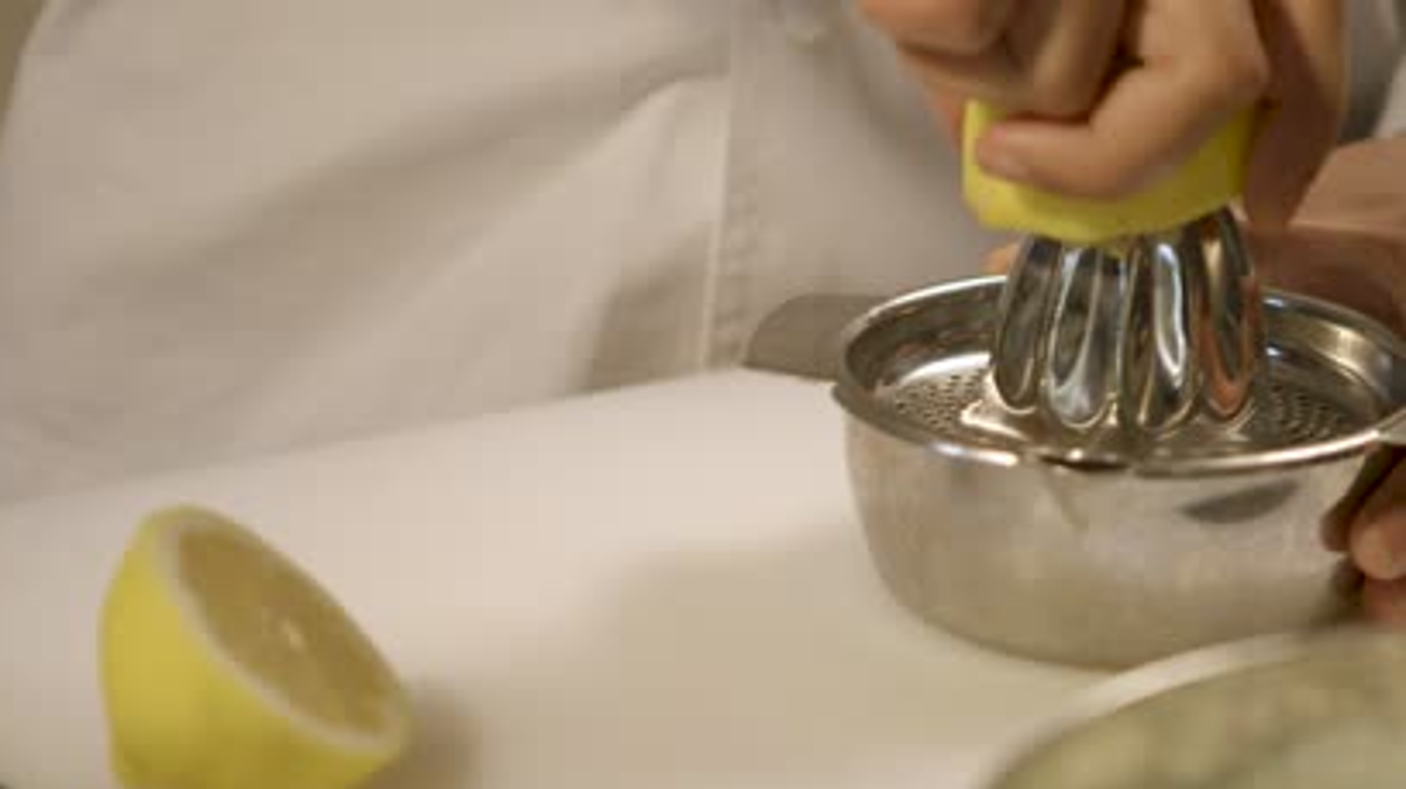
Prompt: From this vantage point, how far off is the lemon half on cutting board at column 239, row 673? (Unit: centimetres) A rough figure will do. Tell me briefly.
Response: Roughly 53 cm from the viewpoint.

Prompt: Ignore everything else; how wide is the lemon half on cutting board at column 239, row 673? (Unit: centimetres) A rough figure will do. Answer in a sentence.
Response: I'd estimate 6 cm.

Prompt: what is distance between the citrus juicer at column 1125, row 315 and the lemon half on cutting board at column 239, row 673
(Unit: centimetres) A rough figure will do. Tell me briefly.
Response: approx 20 cm

